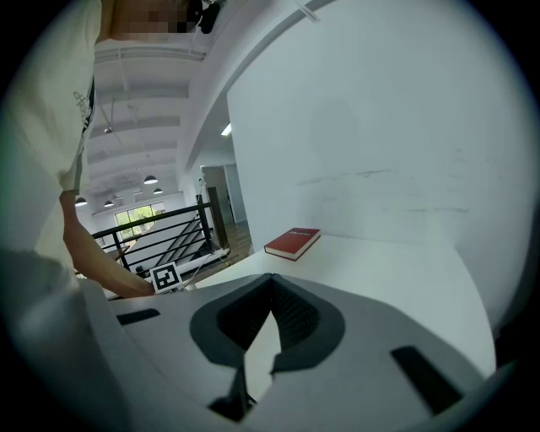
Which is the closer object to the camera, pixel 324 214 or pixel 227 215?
pixel 324 214

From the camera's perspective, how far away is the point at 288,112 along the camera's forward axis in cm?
58.8

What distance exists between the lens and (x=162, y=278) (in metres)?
0.217

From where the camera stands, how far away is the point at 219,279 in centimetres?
41.9

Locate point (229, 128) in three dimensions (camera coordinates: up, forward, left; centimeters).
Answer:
(219.5, 281.0, 103.2)

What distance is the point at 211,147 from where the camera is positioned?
3.596 metres

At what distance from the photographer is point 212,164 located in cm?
379.1

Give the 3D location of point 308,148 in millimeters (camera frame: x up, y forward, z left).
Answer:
(330, 574, -186)

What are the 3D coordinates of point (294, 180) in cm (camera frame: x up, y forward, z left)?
(18.8, 68.6, -13.4)

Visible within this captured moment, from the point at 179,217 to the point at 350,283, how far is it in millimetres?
3353

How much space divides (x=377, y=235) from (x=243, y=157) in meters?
1.034

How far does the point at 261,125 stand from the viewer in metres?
0.755

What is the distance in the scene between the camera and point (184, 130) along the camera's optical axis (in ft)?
7.593

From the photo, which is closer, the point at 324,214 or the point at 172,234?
the point at 324,214

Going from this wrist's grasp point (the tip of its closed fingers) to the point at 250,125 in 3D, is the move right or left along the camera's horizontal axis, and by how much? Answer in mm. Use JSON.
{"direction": "left", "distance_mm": 144}

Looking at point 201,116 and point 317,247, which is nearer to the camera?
point 317,247

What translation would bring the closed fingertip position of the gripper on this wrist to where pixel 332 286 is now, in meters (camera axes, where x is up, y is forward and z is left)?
(-0.143, 0.198, -0.175)

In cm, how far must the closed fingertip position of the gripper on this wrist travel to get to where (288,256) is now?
39.6

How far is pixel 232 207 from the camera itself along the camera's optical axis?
434.2cm

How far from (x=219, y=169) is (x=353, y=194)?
4.415 m

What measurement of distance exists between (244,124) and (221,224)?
169.3cm

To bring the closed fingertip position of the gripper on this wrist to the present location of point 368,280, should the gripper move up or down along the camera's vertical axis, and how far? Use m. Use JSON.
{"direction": "down", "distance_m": 0.129}

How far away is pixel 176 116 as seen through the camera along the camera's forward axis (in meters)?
2.373

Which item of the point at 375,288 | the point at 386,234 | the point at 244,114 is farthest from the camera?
the point at 244,114

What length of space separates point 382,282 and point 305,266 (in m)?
0.246

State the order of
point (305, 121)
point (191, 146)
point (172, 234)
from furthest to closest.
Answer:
point (172, 234), point (191, 146), point (305, 121)

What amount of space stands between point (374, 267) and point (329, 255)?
0.539ft
